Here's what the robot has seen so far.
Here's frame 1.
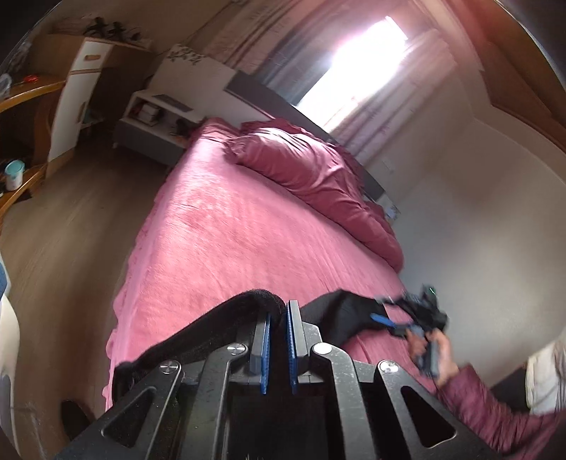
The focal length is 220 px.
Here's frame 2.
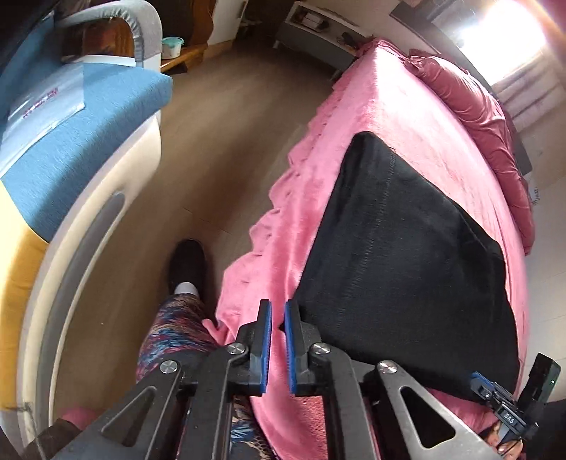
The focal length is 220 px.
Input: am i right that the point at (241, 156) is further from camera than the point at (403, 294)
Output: yes
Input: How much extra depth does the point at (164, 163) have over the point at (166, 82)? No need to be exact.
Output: 12 in
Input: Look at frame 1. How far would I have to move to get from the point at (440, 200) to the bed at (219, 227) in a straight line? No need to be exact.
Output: 104 in
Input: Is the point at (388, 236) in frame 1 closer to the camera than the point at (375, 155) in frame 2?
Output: no
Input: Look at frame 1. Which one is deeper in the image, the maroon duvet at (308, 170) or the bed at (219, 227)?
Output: the maroon duvet
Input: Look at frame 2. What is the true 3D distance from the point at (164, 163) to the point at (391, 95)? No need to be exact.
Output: 26 in
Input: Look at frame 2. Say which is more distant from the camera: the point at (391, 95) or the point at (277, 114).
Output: the point at (277, 114)
